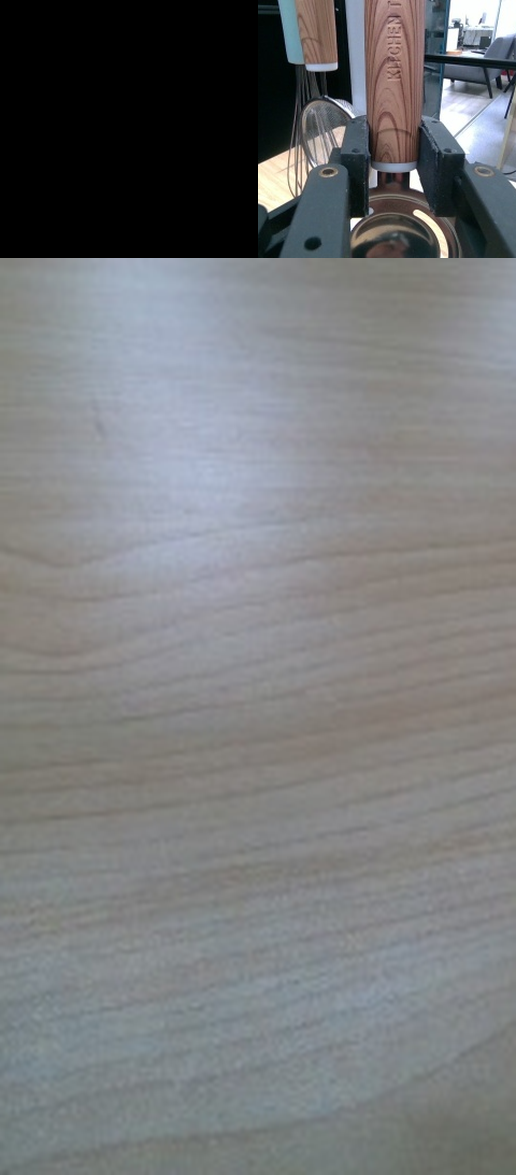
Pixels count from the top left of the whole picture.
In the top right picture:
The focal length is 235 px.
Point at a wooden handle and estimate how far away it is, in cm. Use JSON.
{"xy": [396, 81], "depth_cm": 9.1}
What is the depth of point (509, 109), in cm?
265.5
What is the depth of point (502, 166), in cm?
161.7
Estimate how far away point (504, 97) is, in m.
3.032
